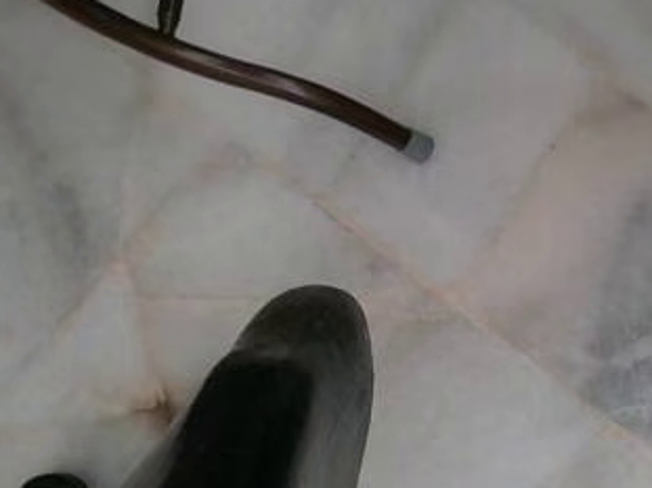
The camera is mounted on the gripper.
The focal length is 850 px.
distance the marble floor at x=623, y=189 to pixel x=579, y=336 = 13.9 centimetres
Euclidean pixel x=240, y=93–pixel x=441, y=200 = 21.4 centimetres
pixel x=483, y=86 / pixel x=476, y=176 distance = 8.9 centimetres
distance camera to the marble floor at x=623, y=189 = 71.9 centimetres
